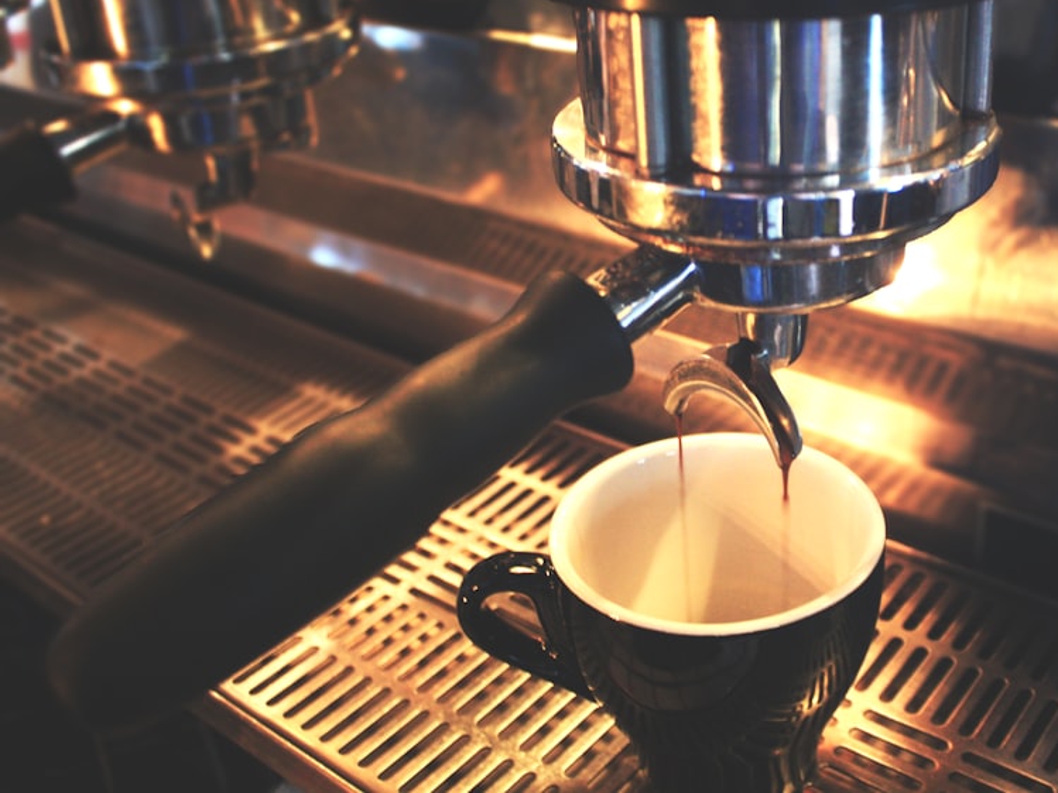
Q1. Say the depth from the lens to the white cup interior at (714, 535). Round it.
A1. 40 centimetres

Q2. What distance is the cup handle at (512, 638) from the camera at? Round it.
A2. 39 centimetres

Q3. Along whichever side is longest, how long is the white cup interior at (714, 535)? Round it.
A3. 7 centimetres

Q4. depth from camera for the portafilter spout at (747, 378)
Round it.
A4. 35 centimetres

